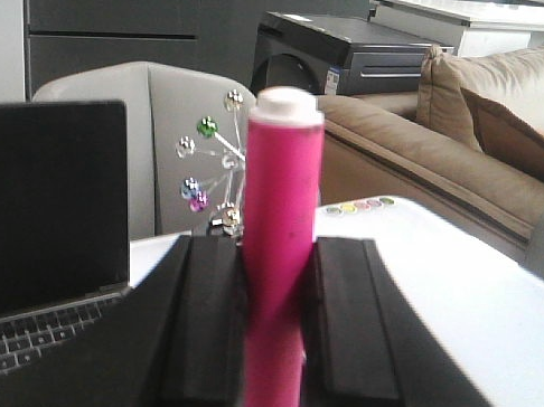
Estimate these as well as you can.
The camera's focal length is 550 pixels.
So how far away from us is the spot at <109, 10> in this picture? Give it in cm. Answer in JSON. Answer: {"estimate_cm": 305.1}
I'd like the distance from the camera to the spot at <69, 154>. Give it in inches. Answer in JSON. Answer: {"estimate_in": 20.8}
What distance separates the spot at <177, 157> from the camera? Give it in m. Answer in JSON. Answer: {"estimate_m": 0.892}
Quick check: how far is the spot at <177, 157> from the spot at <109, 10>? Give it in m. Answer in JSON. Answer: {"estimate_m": 2.509}
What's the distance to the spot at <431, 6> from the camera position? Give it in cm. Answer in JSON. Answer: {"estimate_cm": 225.8}
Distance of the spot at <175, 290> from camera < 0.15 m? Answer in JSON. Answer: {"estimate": true}
